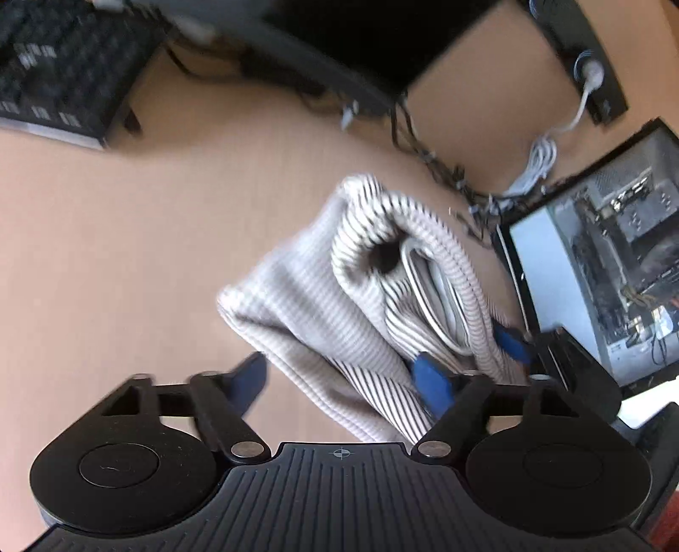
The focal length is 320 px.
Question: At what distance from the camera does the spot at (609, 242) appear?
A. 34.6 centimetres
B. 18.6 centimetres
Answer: A

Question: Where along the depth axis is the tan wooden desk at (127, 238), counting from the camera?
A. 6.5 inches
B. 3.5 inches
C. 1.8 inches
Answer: A

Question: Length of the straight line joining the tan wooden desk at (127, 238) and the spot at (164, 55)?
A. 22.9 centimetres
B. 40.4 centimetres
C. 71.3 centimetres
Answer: A

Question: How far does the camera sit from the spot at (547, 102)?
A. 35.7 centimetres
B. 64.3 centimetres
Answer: A

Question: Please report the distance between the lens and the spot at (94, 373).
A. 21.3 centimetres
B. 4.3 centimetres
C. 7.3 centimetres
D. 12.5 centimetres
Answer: D

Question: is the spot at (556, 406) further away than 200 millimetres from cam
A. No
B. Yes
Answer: A

